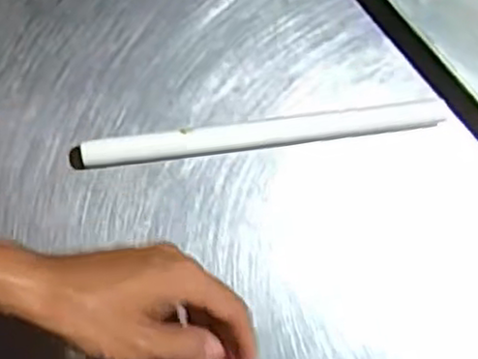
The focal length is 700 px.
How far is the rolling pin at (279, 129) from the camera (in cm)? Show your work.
Opposite edges: (71, 156), (445, 113)
Real span ≈ 31.2 cm
Span in pixels = √((445 - 71)² + (156 - 113)²) = 376 px
Depth = focal length × real span / span in pixels = 700 × 31.2 / 376 = 58.1 cm
